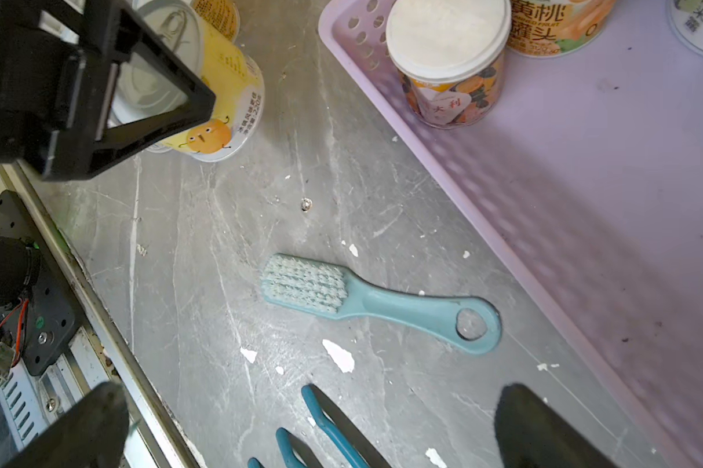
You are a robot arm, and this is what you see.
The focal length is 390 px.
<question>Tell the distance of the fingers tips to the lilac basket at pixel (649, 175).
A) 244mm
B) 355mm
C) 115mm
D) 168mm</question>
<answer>A</answer>
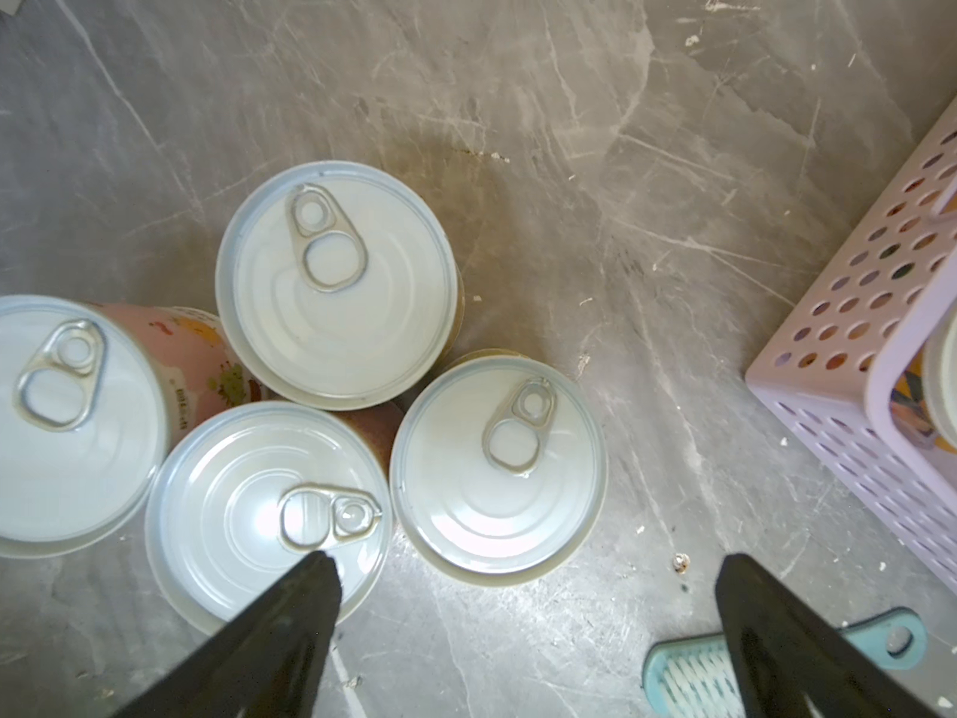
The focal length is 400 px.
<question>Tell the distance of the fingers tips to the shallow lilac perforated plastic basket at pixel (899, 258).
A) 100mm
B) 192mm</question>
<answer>B</answer>
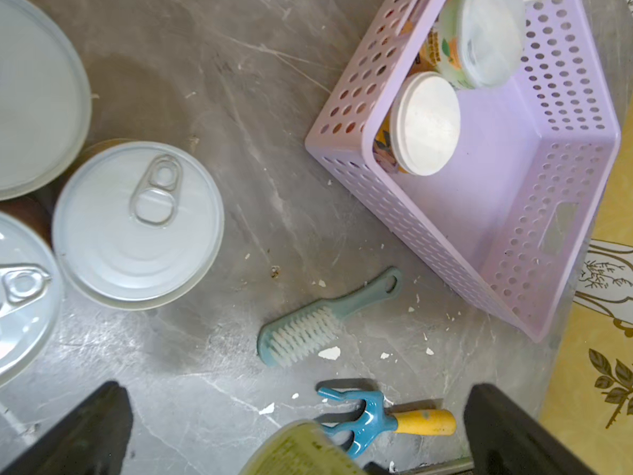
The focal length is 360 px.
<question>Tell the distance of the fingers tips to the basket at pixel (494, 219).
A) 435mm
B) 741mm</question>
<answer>A</answer>
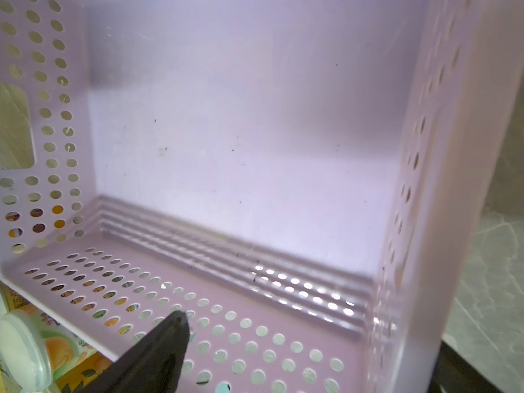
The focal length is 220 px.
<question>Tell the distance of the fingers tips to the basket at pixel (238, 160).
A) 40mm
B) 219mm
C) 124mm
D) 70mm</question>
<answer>C</answer>
